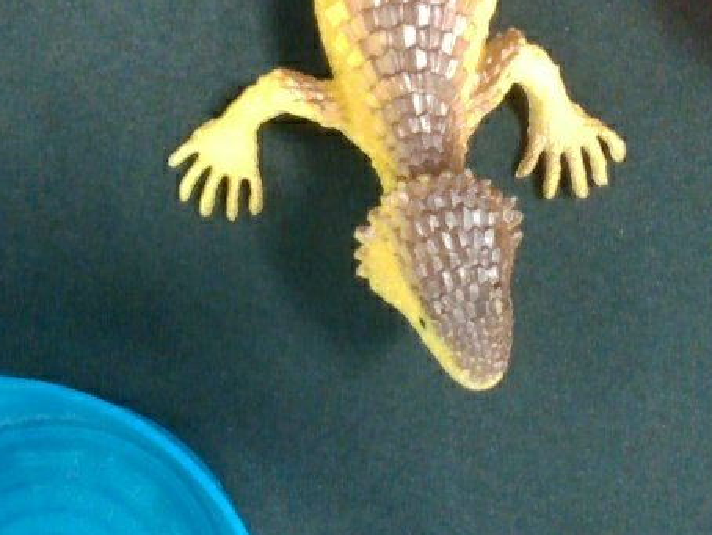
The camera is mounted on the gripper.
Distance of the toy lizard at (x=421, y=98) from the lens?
about 7.6 in
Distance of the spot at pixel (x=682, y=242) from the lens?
about 9.1 in
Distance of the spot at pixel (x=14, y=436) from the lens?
about 9.1 in
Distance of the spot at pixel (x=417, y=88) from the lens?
about 7.6 in
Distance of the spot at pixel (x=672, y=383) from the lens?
about 9.1 in
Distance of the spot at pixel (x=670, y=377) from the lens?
about 9.1 in
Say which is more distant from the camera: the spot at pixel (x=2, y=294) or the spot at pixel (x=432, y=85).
the spot at pixel (x=2, y=294)
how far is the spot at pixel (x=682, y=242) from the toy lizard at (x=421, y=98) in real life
about 3.2 in
